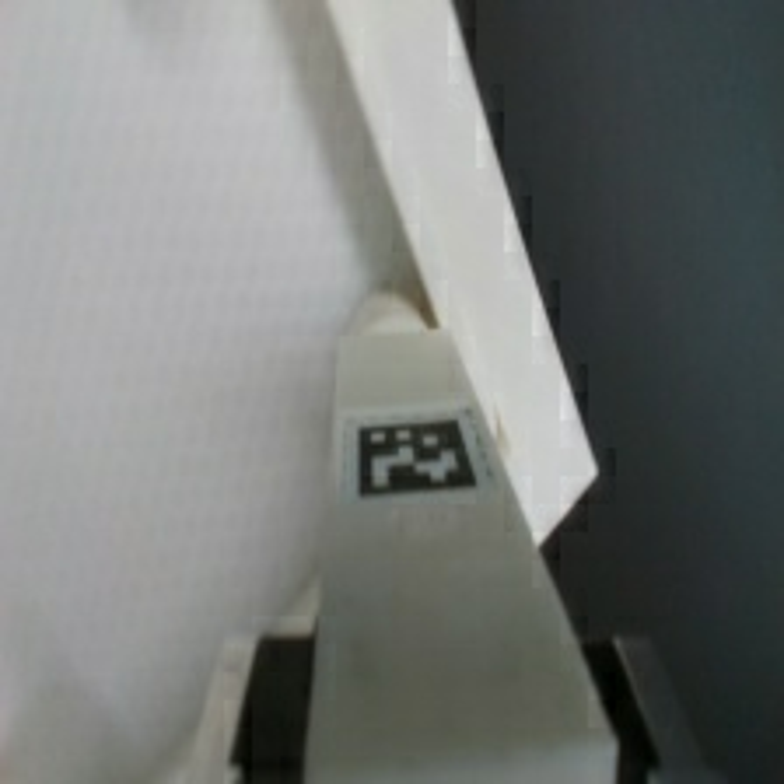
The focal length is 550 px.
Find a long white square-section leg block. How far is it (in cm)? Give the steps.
Pixel: (411, 68)
Edge pixels: (422, 275), (521, 242)
Span in pixels = sqrt((521 - 422)^2 + (275 - 242)^2) = 104 px
True span ≈ 2.9 cm
Depth = focal length * true span / span in pixels = 550 * 2.9 / 104 = 15.3 cm
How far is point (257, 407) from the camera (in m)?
0.181
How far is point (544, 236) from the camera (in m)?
0.185
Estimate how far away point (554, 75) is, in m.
0.178
